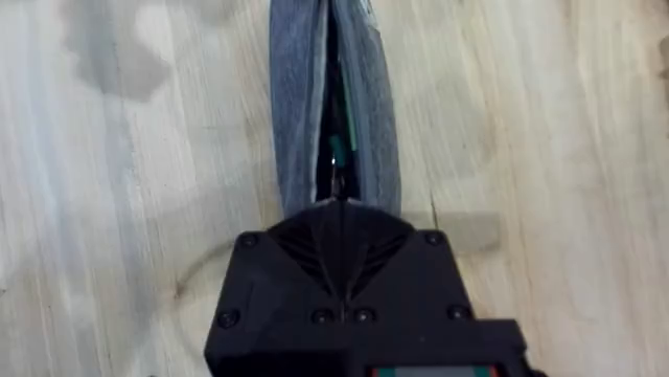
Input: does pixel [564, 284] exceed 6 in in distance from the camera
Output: yes
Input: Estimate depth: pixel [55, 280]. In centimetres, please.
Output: approximately 30.2 cm
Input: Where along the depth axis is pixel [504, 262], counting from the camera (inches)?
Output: approximately 11.8 in
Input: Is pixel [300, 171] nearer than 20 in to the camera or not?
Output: yes
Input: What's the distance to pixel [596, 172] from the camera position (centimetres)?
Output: approximately 30.4 cm
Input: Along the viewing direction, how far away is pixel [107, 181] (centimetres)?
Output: approximately 30.5 cm
